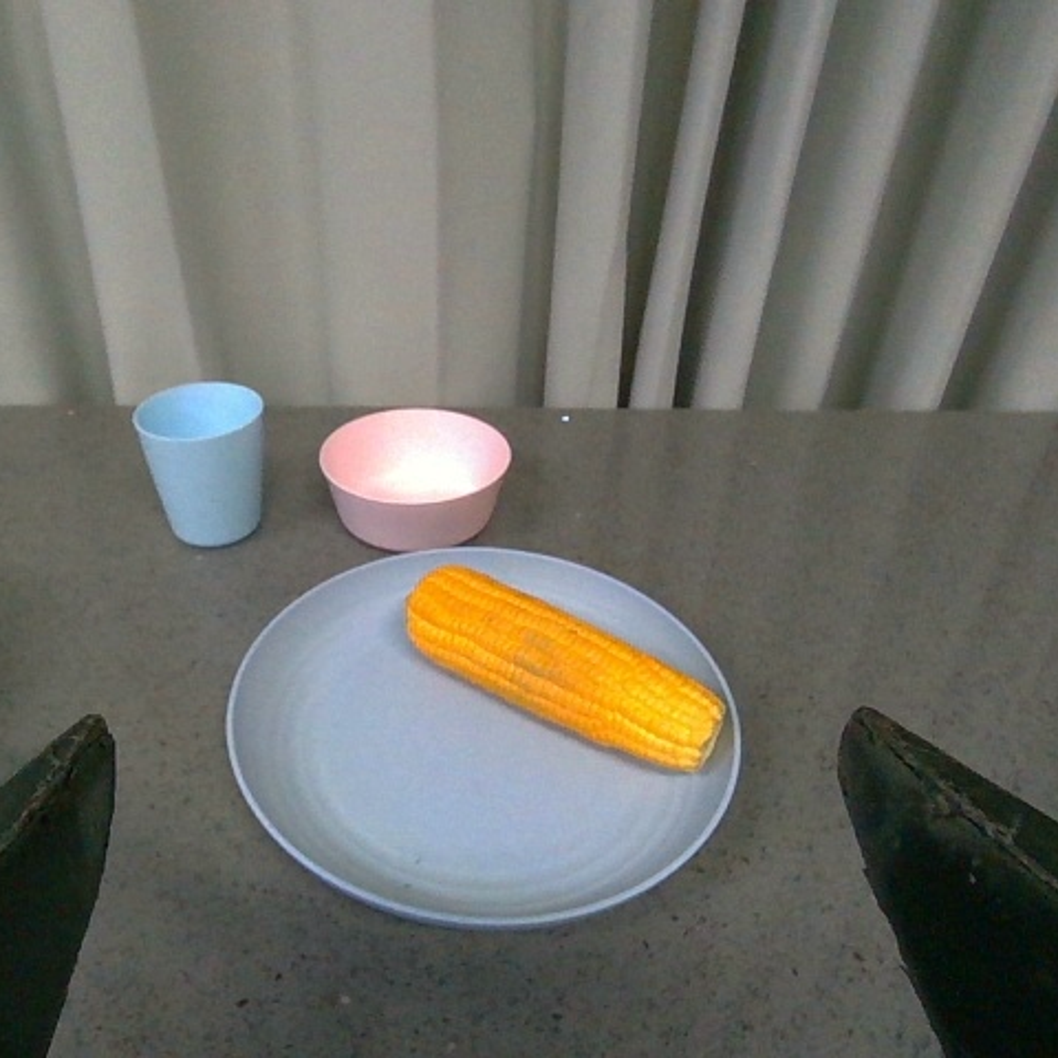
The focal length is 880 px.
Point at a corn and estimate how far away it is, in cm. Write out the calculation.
Location: (521, 649)
Opposite edges: (411, 594), (712, 744)
Size in pixels = √((712 − 411)² + (744 − 594)²) = 336 px
True size ≈ 15.4 cm
Depth = focal length × true size / size in pixels = 880 × 15.4 / 336 = 40.3 cm
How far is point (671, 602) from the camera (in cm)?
50.2
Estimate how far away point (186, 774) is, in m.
0.397
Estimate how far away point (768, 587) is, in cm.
51.4
